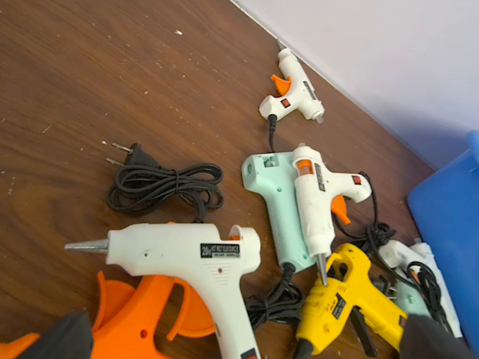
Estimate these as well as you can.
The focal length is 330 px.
To get to the orange trigger near x=337, y=206, which way along the depth axis does the white glue gun near x=182, y=251 move, closer to the camera or farther from it? Return JSON. -> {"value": "farther"}
Which side is the white glue gun near x=182, y=251 on compared to the yellow glue gun near x=350, y=296 in the image, right or left? Return JSON. -> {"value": "left"}
Looking at the image, is the orange trigger near x=337, y=206 to the left or to the right of the gripper's fingertips? Return JSON. -> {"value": "right"}
In the photo, compared with the orange trigger near x=337, y=206, is the yellow glue gun near x=350, y=296 down or up? Return JSON. -> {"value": "down"}
